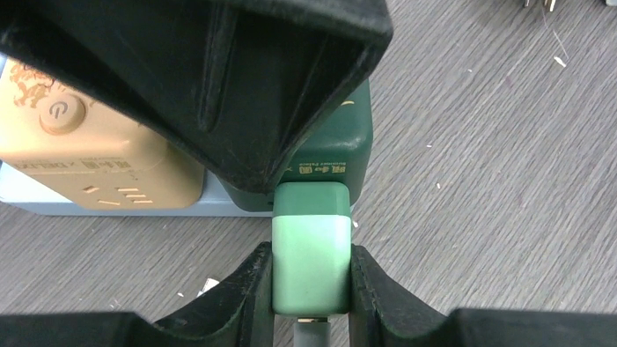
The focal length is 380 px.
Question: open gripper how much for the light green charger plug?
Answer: I'd say 2.6 cm.

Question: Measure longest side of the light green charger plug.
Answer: Best guess, 4.4 cm.

